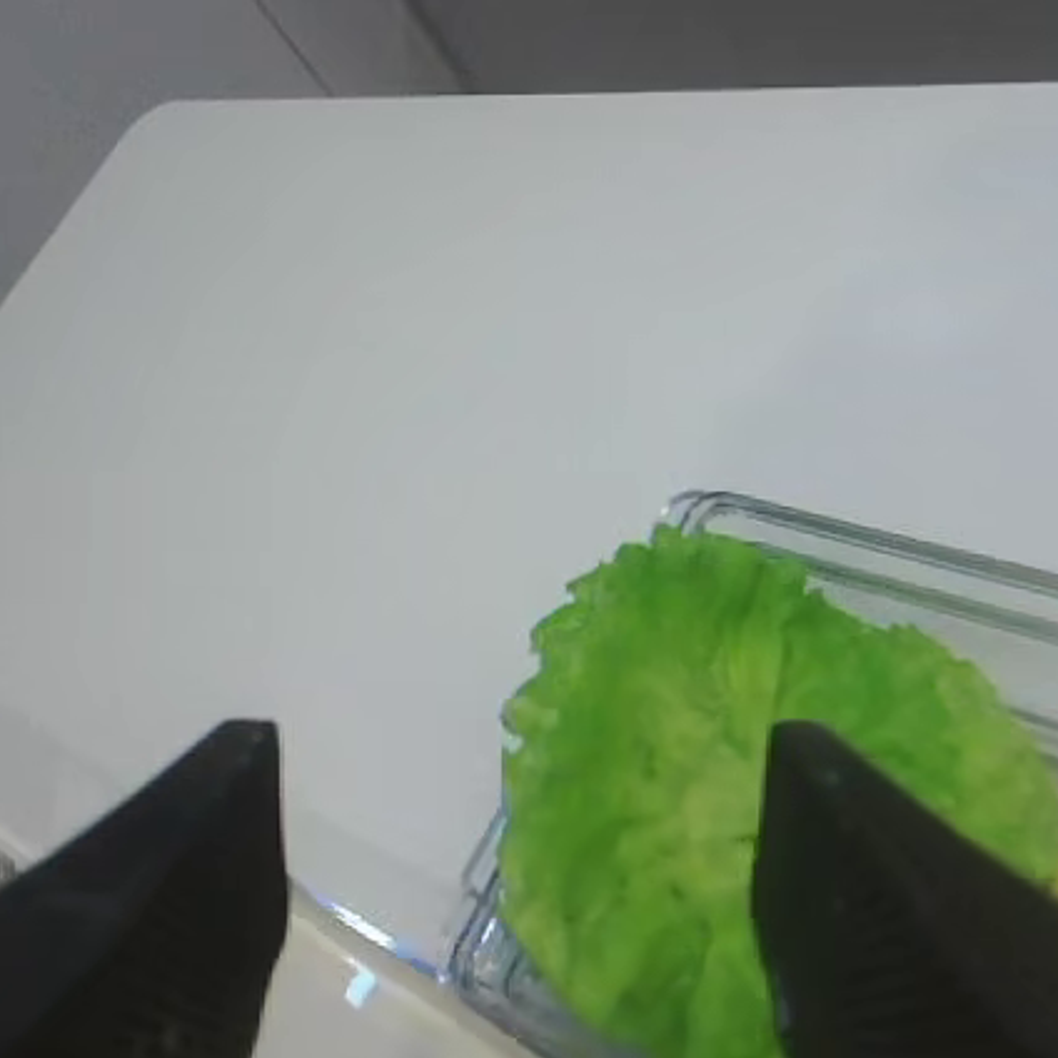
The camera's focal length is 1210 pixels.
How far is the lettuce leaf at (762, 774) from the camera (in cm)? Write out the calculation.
Real size ≈ 12.3 cm
Opposite edges: (542, 973), (920, 632)
Apparent size = √((920 - 542)² + (973 - 632)²) = 509 px
Distance from the camera = focal length × real size / apparent size = 1210 × 12.3 / 509 = 29.2 cm
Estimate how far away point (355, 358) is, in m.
0.527
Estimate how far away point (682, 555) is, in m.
0.289
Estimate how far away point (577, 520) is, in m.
0.418
